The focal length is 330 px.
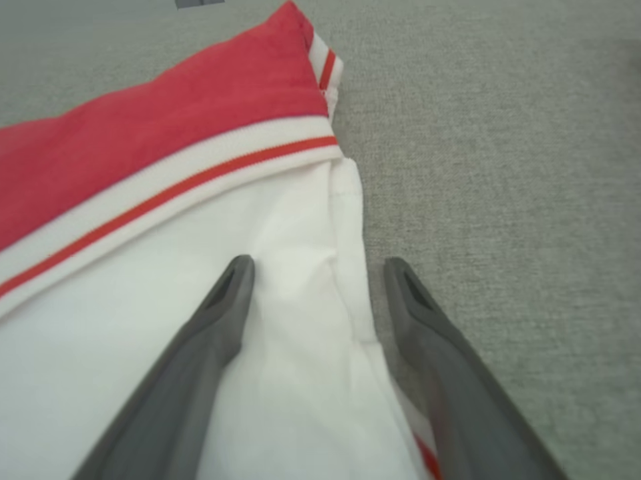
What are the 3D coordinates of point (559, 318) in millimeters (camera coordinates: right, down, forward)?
(63, 21, 89)

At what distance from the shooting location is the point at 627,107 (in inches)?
5.05

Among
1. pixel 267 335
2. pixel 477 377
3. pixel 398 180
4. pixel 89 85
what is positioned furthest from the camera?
pixel 89 85

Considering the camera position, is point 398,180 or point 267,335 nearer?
point 267,335

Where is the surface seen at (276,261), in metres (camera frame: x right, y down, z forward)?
(-0.014, 0.007, 0.101)

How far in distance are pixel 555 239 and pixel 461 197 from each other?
29mm

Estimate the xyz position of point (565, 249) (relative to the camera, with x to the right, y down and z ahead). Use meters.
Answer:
(0.072, 0.003, 0.099)

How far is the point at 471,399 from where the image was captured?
6.4 centimetres

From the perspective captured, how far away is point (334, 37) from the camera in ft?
0.557

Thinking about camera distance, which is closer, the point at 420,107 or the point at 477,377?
the point at 477,377

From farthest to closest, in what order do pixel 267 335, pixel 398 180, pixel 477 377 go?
1. pixel 398 180
2. pixel 267 335
3. pixel 477 377

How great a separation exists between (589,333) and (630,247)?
3.3 cm

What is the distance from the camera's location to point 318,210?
10.6 cm

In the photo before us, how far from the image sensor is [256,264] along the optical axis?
10.2 cm

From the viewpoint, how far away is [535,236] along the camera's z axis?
101 millimetres

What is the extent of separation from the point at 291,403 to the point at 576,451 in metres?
0.066

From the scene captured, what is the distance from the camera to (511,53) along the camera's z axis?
0.498ft

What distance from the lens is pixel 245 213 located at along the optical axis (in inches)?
4.26

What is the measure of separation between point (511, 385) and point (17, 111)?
23.8 cm

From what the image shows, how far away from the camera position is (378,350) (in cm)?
8.7

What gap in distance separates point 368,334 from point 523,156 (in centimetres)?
8.5

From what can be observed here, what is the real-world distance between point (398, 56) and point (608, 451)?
0.159m

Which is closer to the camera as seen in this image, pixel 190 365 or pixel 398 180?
pixel 190 365
